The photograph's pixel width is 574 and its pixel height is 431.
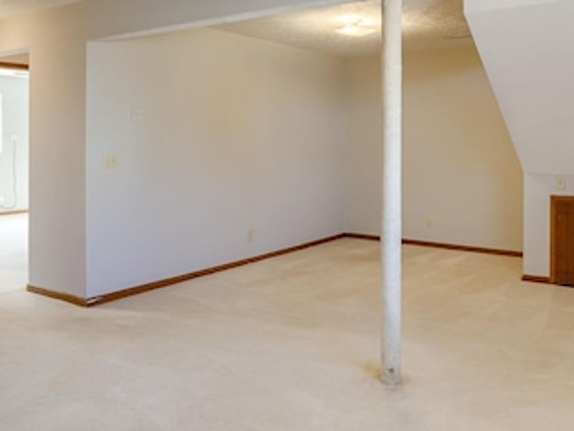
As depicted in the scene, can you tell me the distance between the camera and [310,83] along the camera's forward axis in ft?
22.2

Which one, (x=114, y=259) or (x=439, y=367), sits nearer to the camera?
(x=439, y=367)

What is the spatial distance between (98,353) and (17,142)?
7.48 meters

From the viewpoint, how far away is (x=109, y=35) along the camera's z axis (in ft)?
14.7

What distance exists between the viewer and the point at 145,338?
3.99 meters

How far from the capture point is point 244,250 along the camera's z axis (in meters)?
6.10

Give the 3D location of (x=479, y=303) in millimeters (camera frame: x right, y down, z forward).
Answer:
(1530, 690, 4469)

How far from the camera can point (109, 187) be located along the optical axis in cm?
487

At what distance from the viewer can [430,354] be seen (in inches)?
137

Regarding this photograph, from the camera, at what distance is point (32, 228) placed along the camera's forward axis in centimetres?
524

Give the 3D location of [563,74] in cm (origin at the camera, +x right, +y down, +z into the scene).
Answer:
(196, -100, 377)

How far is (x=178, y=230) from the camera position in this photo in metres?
5.43

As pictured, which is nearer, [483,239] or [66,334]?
[66,334]

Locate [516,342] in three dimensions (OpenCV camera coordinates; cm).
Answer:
(147, 80, 360)

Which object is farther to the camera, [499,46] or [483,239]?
[483,239]

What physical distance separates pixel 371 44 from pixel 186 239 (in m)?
2.79

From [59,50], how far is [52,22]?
0.26m

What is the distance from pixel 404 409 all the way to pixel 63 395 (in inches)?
67.8

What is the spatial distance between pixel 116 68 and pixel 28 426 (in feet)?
9.45

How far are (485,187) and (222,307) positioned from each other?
333 cm

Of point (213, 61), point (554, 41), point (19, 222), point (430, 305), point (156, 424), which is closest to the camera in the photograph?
point (156, 424)

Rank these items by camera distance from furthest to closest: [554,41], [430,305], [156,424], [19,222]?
1. [19,222]
2. [430,305]
3. [554,41]
4. [156,424]

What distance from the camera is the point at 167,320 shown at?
14.3 feet
